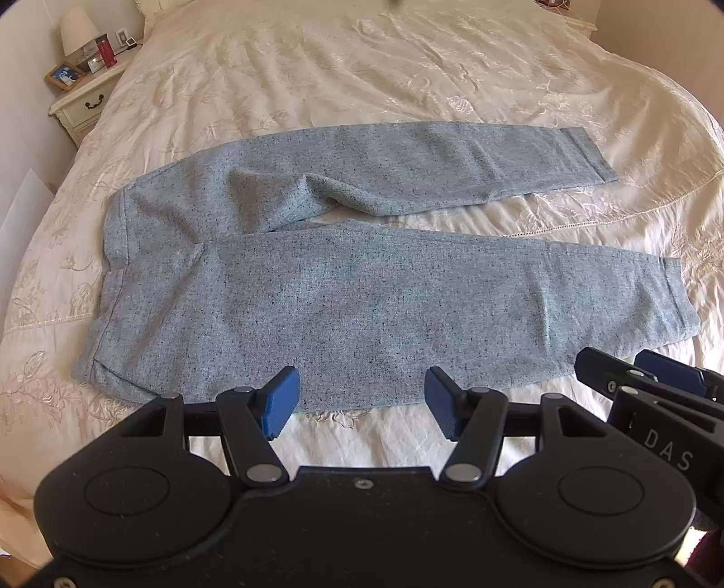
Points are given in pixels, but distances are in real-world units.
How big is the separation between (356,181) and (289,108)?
22.9 centimetres

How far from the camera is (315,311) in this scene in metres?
0.351

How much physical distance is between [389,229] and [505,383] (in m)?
0.210

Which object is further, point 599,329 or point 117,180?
point 117,180

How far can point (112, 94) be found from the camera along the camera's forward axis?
0.664 meters

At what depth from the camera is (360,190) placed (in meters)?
0.392

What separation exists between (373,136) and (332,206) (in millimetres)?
154

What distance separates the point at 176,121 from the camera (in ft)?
1.716

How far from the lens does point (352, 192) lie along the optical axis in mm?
390

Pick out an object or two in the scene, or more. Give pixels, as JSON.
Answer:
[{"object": "white-shaded lamp", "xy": [76, 31]}, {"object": "red canister", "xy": [106, 50]}]

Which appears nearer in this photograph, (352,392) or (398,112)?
(352,392)

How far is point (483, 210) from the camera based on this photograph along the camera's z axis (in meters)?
0.413

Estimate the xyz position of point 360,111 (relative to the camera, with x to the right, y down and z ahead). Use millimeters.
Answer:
(-11, -314, 502)

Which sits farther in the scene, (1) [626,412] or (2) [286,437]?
(2) [286,437]

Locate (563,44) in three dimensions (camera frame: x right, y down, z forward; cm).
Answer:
(62.8, -81.7, 70.2)

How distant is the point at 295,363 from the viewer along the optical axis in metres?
0.327

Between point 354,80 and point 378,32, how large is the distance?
1.047 ft

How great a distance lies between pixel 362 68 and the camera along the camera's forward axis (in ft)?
1.906
